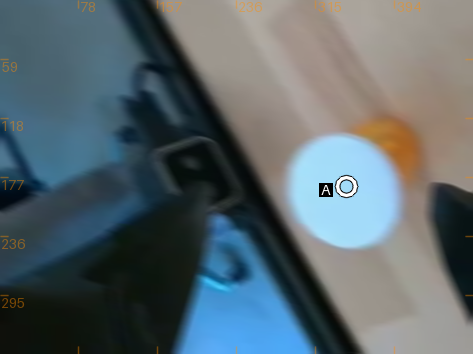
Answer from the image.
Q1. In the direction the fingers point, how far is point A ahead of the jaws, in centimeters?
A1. approximately 4.3 centimeters

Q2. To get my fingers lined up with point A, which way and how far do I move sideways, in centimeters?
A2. right 1.0 centimeters

